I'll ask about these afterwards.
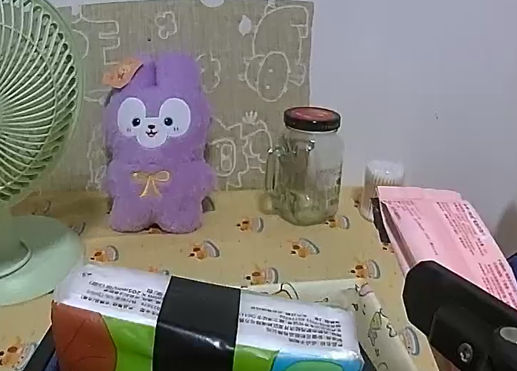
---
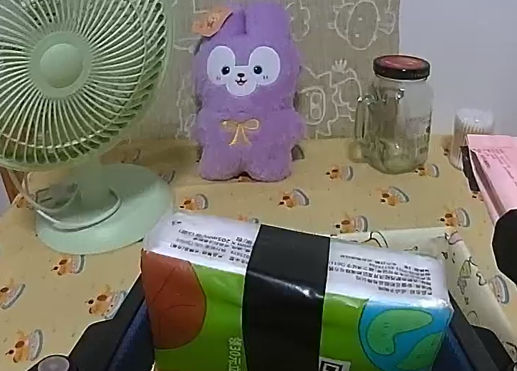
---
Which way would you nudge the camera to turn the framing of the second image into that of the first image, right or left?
Right.

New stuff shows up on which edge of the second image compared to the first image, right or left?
Left.

